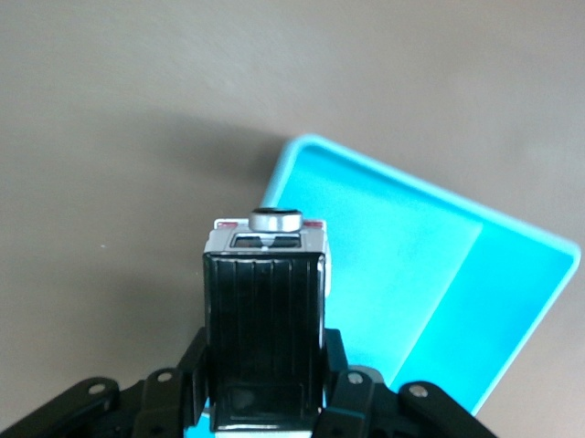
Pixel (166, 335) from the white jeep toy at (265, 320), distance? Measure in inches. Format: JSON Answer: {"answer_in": 9.9}
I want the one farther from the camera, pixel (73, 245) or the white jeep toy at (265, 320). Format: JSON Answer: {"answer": "pixel (73, 245)"}
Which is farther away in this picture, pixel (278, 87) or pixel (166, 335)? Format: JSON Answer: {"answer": "pixel (166, 335)"}
